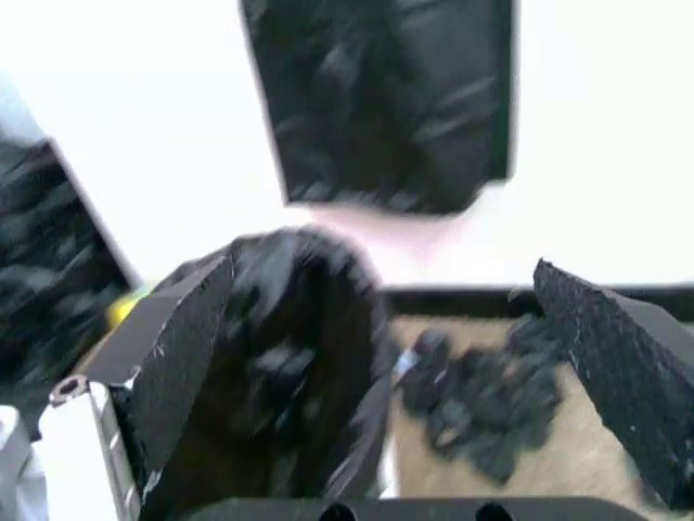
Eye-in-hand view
Operator: What is the depth value of the bag @ (293, 370)?
Robot: 14.8 inches
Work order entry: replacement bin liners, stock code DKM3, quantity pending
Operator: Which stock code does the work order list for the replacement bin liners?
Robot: The stock code listed is DKM3.
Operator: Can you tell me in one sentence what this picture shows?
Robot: A blurry close-up shows a gripper's dark jaws in front of a container lined with black plastic, with a dark crumpled heap on the tan floor and a white wall behind.
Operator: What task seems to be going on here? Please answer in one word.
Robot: Cleanup
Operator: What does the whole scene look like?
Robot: Two dark, rough-surfaced gripper jaws reach in from the sides, with an open container lined in black plastic at the left and a heap of crumpled dark material on a tan floor to its right. Behind them is a white wall with a dark strip along its base, and a sheet of shiny black material hangs on it. Another dark, wrinkled surface shows at the far left, and much of the view is blurred.
